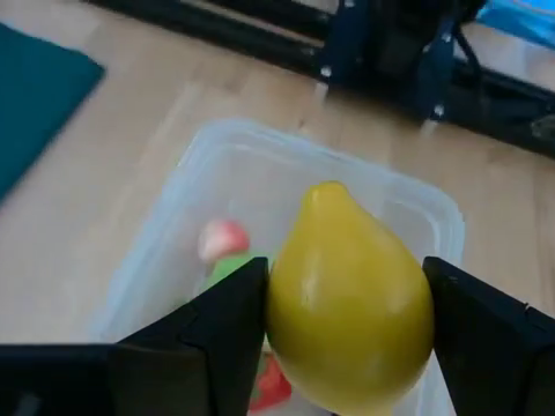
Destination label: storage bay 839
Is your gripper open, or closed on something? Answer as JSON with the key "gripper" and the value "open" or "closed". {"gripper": "closed"}
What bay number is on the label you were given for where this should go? Bay 839
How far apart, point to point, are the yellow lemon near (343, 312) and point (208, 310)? 2.9 centimeters
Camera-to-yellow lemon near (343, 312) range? 8.1 centimeters
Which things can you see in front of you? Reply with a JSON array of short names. ["yellow lemon-like fruit", "clear plastic container", "pink and white object", "green object", "red object", "dark teal item", "black metal rail", "wooden table", "black gripper fingers"]
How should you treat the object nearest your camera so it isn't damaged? Grip gently and don't squeeze.
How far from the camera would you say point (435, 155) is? 32.6 centimeters
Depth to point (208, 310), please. 7.3 centimeters
